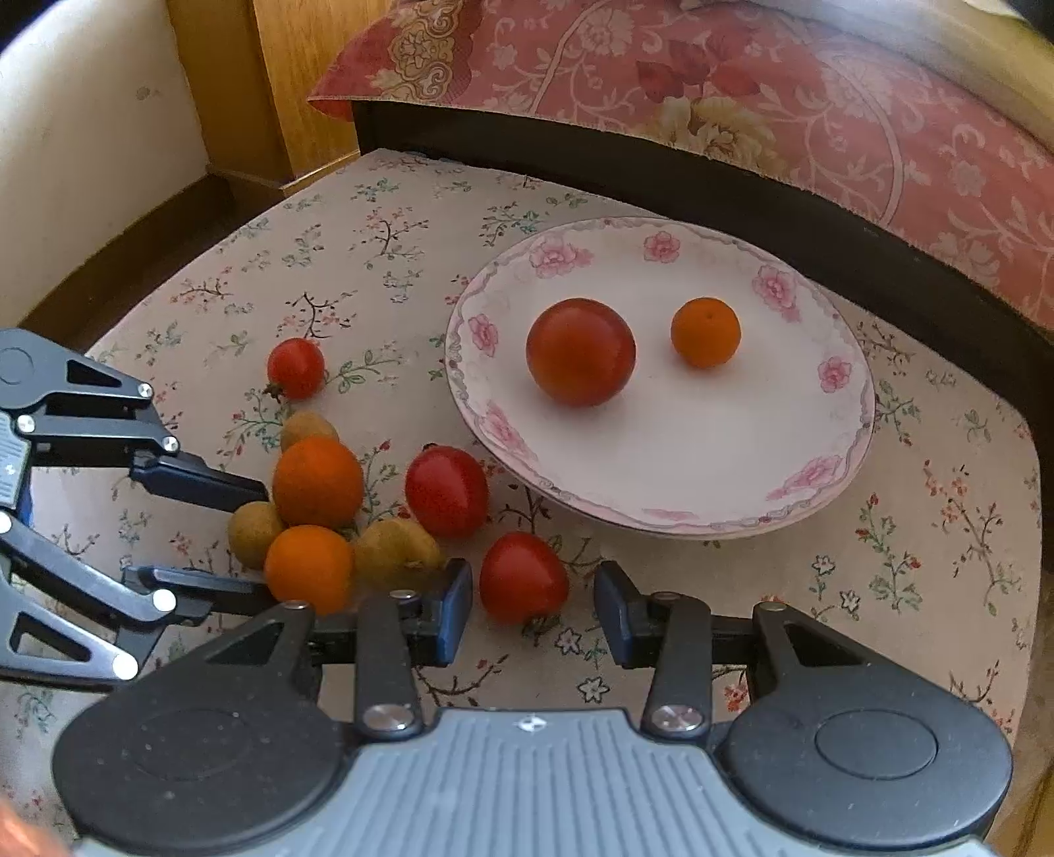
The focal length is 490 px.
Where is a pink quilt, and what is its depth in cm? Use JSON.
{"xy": [824, 99], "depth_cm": 18.7}
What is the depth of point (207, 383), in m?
0.23
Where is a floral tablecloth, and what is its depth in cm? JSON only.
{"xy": [369, 264], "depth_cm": 28.3}
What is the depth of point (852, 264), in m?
0.23
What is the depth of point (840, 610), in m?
0.15
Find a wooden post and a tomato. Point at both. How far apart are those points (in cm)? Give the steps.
Wooden post: pixel (264, 93), depth ≈ 53.8 cm
Tomato: pixel (524, 577), depth ≈ 15.1 cm
Difference across the image ≈ 75.4 cm
Depth difference = 53.8 − 15.1 = 38.7 cm
Total distance = √(difference across the image² + depth difference²) = √(75.4² + 38.7²) = 84.8 cm
